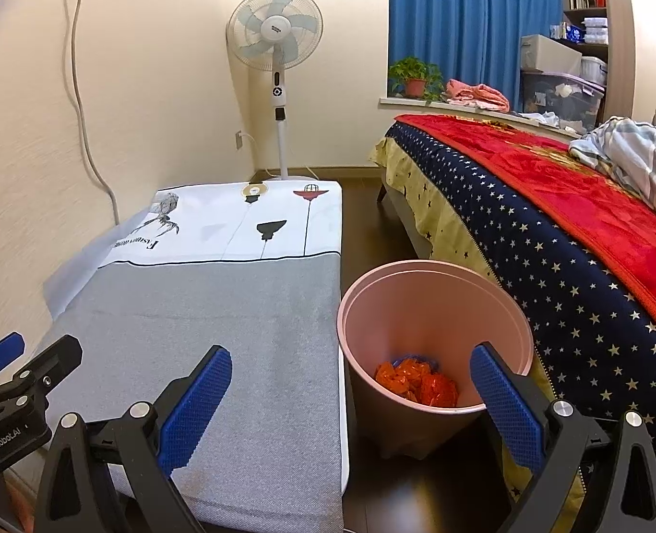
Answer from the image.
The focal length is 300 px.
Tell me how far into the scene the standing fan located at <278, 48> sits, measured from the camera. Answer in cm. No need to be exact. 108 centimetres
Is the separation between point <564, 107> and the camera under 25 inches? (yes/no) No
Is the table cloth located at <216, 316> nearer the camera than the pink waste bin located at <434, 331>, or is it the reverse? The table cloth
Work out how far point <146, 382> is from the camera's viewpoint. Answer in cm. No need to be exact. 26 centimetres
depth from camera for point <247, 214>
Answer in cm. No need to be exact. 58 centimetres
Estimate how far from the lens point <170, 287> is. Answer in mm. 395 millimetres
